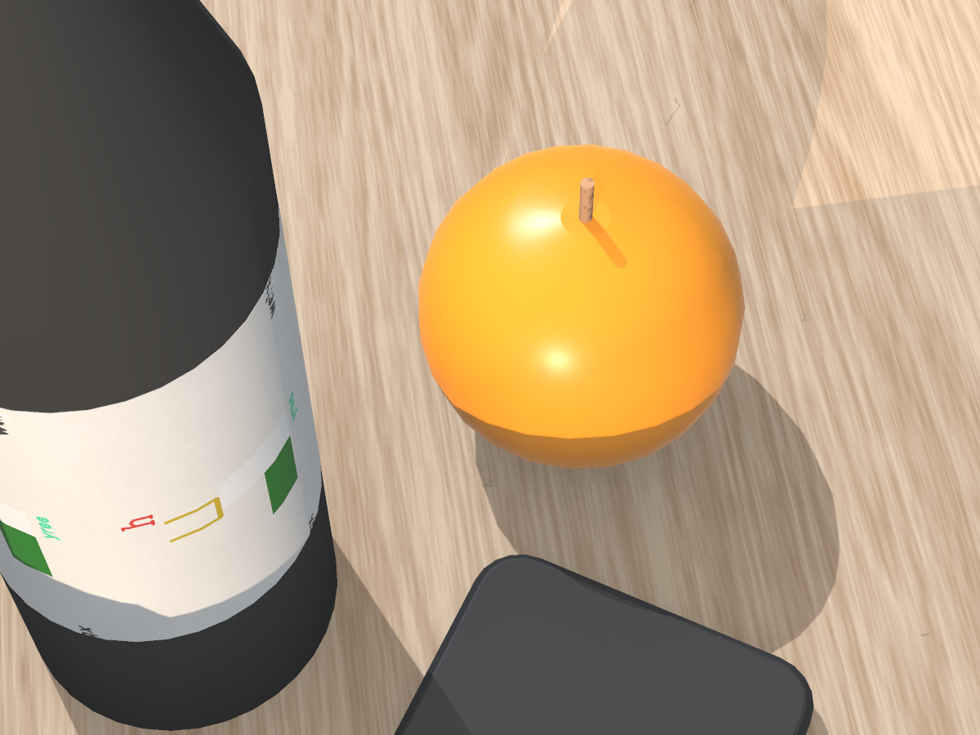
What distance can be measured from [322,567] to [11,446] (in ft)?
0.305

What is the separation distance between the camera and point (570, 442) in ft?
1.191

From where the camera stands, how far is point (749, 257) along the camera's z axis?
423 mm

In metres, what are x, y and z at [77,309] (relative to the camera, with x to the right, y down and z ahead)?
(-0.053, -0.007, 0.250)

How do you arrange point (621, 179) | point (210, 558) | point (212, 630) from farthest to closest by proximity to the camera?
point (621, 179) → point (212, 630) → point (210, 558)

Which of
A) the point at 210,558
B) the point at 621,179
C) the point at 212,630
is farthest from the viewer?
the point at 621,179

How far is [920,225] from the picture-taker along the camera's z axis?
0.428 metres

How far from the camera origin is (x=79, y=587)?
0.316 meters

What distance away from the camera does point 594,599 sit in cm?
37.1

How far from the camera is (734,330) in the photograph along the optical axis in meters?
0.368

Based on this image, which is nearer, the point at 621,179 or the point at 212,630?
the point at 212,630

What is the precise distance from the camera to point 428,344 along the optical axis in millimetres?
372

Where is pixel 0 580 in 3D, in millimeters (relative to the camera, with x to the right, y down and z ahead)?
(-96, 42, 383)

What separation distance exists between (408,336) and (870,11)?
14.0 centimetres

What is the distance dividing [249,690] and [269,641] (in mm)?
15

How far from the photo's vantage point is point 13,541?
310mm

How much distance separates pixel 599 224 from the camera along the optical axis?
35.6 centimetres

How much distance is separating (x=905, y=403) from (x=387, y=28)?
15.1cm

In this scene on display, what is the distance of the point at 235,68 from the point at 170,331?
0.036m

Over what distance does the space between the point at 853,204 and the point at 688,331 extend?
9.1cm

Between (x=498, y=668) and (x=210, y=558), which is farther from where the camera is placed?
(x=498, y=668)

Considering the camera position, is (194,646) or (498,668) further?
(498,668)

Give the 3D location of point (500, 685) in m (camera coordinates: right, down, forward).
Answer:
(0.002, 0.059, 0.362)
